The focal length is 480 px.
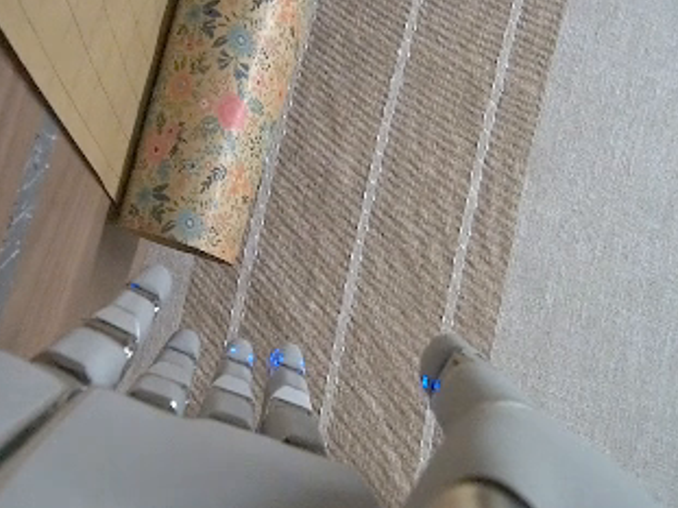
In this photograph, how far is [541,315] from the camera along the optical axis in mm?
547

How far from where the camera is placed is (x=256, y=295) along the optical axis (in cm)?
49.1

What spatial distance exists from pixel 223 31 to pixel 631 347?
1.681ft

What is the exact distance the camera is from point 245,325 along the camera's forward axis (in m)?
0.484

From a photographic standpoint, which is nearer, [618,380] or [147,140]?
[147,140]

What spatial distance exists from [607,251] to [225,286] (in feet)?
1.375

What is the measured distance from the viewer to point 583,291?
0.560 m

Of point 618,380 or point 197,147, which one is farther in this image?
point 618,380

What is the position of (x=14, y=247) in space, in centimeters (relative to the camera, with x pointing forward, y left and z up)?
(21.4, 15.4, 0.3)

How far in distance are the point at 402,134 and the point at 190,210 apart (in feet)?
0.956

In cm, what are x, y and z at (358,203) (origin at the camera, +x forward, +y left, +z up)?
(52.6, -1.8, 4.7)

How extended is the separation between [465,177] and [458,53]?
12.8 centimetres

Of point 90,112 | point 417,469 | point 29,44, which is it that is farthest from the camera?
point 417,469

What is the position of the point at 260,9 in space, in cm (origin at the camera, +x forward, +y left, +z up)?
(35.1, 5.7, 15.5)

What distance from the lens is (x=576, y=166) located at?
580 mm

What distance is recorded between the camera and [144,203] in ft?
1.071

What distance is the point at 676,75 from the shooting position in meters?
0.623

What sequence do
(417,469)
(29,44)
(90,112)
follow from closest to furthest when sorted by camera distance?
(29,44) < (90,112) < (417,469)

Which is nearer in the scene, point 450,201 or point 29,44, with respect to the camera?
point 29,44

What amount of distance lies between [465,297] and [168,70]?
35.7 cm

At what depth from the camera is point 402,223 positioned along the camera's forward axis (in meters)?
0.532

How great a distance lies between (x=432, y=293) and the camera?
52.7cm

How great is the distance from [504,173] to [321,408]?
30.9 cm
